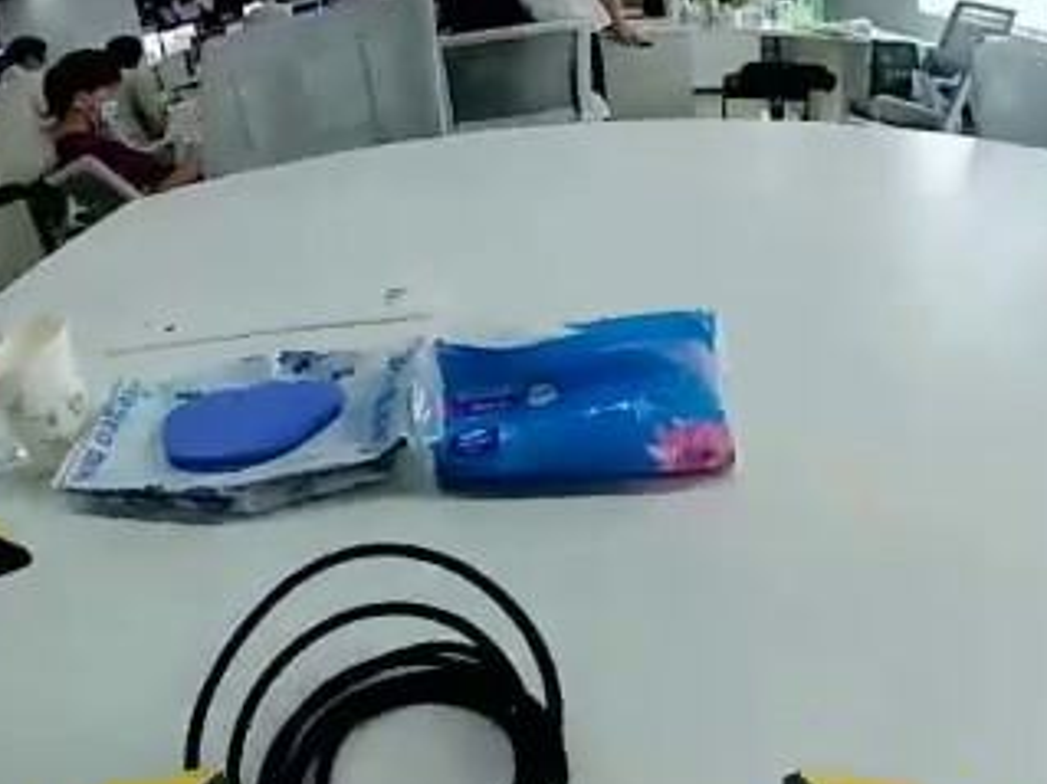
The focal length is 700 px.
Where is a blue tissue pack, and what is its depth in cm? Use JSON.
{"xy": [612, 398], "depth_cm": 30.9}
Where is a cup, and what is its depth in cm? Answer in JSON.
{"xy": [27, 372], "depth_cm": 34.7}
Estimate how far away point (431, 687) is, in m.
0.236
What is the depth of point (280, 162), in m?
1.190
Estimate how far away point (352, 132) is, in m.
1.140
